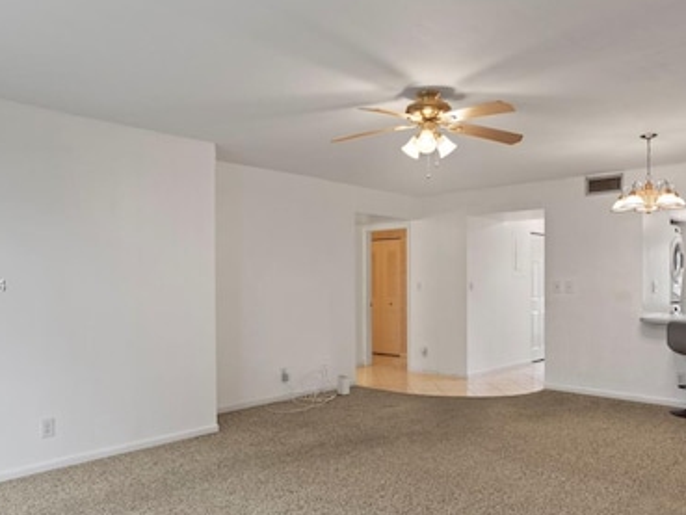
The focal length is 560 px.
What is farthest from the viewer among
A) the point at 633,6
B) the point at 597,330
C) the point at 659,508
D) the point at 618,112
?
the point at 597,330

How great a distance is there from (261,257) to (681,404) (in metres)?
4.64

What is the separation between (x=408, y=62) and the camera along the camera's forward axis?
3109 millimetres

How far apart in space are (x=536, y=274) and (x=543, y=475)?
589 centimetres

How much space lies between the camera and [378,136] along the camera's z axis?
4.66 metres

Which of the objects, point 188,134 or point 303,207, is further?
point 303,207

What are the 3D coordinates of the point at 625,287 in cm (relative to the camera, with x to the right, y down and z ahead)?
(311, 33, 607)

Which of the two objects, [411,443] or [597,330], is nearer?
[411,443]

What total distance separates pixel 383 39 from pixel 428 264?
5.31m

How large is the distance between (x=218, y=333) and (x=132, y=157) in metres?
1.91

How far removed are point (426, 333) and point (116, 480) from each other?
16.4 ft

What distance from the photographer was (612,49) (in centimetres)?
291

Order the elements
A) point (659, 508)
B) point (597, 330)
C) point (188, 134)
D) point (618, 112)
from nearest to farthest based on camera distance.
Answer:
point (659, 508) < point (618, 112) < point (188, 134) < point (597, 330)

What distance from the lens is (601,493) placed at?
3325mm

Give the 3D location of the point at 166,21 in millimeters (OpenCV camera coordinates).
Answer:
(-818, -1093, 2717)

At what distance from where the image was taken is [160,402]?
4609 millimetres

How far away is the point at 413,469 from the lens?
382 cm

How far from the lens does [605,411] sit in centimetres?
548

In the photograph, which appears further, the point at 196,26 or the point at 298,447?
the point at 298,447

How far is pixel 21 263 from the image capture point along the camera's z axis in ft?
12.9

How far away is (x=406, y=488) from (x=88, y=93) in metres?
3.23

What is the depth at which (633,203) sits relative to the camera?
478 centimetres

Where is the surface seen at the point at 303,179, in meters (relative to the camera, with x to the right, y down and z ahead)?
(-0.43, -0.87, 6.41)
